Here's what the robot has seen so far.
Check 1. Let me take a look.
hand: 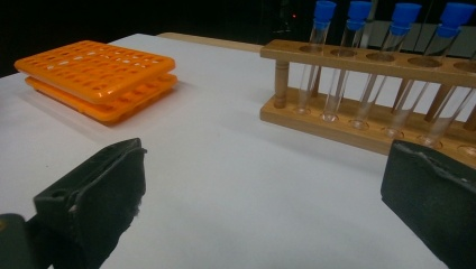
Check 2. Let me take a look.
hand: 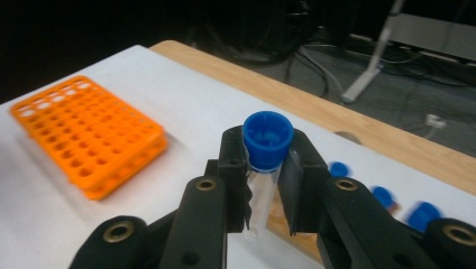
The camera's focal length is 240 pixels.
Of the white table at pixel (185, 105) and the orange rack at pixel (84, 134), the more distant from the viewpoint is the white table.
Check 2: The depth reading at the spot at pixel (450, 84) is 149.0cm.
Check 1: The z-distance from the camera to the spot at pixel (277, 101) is 27.7cm.
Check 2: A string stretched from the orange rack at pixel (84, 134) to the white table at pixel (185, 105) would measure 17.1cm.
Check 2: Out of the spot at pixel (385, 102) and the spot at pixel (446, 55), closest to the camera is the spot at pixel (385, 102).
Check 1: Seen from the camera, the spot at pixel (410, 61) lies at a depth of 19.7cm.
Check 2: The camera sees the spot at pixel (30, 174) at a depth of 35.0cm.
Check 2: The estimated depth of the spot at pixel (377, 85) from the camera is 151.4cm.
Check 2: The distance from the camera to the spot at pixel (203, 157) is 36.2cm.
